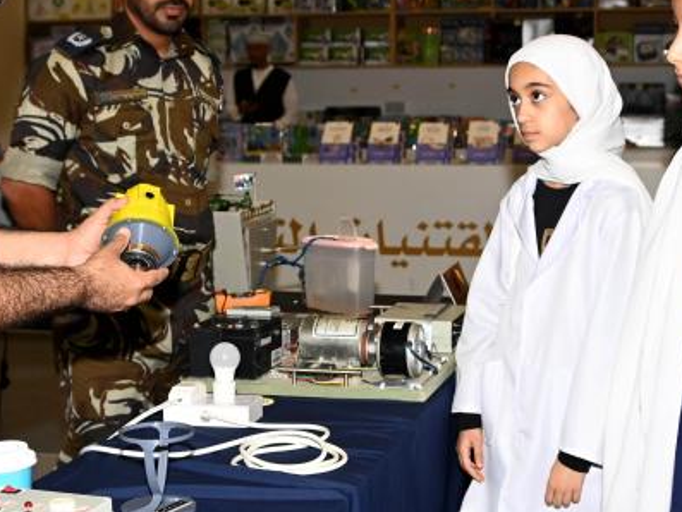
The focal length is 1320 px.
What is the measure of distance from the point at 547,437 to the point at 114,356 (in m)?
1.25

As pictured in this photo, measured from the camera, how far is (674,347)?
2.06m

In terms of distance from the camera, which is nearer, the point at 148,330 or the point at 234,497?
the point at 234,497

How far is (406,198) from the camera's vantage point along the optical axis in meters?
6.27

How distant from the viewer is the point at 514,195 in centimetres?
267

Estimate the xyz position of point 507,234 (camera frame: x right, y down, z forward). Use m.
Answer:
(0.34, -0.04, 2.65)

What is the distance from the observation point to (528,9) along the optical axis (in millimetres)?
8815

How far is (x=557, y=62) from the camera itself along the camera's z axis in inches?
102

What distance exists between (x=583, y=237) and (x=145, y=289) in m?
0.89

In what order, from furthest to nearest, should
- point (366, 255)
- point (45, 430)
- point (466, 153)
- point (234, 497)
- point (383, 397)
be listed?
point (466, 153), point (45, 430), point (366, 255), point (383, 397), point (234, 497)

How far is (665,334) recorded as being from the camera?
208 cm

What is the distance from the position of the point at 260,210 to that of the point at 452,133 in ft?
10.8

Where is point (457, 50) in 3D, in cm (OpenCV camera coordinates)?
(80, -141, 905)

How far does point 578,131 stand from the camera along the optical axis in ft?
8.47

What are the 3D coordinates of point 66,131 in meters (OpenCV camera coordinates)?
(-0.69, -0.31, 3.36)

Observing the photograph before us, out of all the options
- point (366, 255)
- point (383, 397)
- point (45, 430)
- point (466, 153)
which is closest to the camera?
point (383, 397)

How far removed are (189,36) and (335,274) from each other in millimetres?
930

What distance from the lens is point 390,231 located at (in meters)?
6.31

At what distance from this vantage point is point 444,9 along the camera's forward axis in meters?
9.00

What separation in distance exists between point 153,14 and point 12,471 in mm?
1891

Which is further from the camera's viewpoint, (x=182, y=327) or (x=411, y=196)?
(x=411, y=196)

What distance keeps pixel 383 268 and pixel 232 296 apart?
344cm

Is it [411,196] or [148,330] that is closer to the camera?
[148,330]
